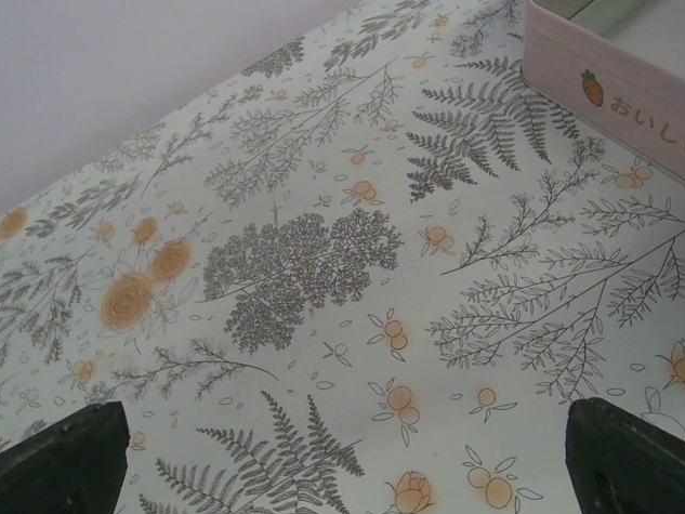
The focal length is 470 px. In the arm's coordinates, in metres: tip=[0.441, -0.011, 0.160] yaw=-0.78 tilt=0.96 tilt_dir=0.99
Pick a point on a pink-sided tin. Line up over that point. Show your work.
Pink-sided tin: pixel (672, 75)
Where the gripper would land: (432, 473)
Error right in the picture ≈ 0.130 m
Error up in the picture ≈ 0.155 m
Picture right, in the arm's axes = (cos(yaw), sin(yaw)) = (cos(-0.78), sin(-0.78)) = (0.711, -0.703)
Picture up, in the arm's axes = (-sin(yaw), cos(yaw)) = (0.703, 0.711)
Move = error right × picture right + error up × picture up = 0.130 × (0.711, -0.703) + 0.155 × (0.703, 0.711) = (0.201, 0.019) m
New position = tip + move = (0.441, -0.011) + (0.201, 0.019) = (0.642, 0.008) m
Length of the move = √(0.201² + 0.019²) = 0.202 m
Lined up to begin with (within 0.02 m)? 0.202 ≥ 0.02, so no
